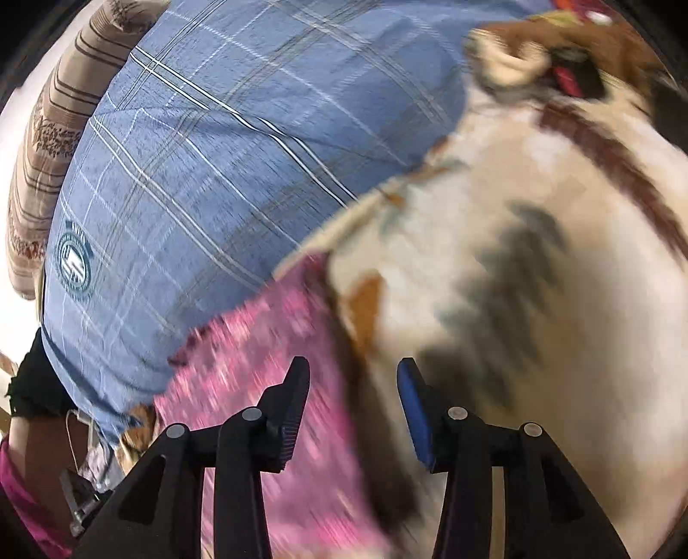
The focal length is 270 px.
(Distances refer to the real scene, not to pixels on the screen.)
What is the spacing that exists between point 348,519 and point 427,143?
1.123 feet

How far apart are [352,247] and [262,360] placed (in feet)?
0.440

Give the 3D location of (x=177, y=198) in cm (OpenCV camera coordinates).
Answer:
(-20.0, -11.2, 25.0)

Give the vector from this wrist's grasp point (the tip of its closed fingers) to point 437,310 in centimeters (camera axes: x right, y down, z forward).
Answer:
(4.8, -2.7, 1.2)

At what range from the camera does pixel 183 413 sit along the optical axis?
0.316 meters

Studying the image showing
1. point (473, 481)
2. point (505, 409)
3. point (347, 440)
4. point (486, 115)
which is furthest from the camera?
point (486, 115)

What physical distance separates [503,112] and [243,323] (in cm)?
36.4

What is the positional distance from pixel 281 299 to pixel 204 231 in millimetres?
131

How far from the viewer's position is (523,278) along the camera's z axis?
0.373ft

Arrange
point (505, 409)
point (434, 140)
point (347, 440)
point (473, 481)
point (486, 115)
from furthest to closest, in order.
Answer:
point (434, 140) → point (486, 115) → point (347, 440) → point (505, 409) → point (473, 481)

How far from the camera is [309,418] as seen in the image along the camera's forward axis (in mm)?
158

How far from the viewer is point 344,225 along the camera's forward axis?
0.275 meters

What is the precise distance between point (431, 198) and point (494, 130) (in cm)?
10.0

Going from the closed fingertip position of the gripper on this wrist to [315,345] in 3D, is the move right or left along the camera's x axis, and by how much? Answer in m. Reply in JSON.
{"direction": "left", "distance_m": 0.025}

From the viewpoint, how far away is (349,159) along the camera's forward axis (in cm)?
24.9

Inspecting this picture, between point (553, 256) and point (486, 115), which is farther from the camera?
point (486, 115)

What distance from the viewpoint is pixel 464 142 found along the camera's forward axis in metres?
0.217

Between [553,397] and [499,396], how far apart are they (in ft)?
0.086

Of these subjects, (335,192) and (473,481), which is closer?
(473,481)

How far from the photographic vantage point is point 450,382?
0.117 m

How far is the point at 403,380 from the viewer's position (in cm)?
10.5

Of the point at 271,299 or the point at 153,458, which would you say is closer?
the point at 153,458

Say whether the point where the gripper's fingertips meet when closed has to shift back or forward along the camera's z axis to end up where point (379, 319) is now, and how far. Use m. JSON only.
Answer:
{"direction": "forward", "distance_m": 0.043}

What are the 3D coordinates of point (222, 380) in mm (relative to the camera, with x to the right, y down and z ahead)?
(-139, 95, 257)

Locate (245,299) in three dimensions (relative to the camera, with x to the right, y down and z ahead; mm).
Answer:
(-132, 7, 324)

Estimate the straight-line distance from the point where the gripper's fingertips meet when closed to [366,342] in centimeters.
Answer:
4.3

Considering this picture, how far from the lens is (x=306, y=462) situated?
14.3cm
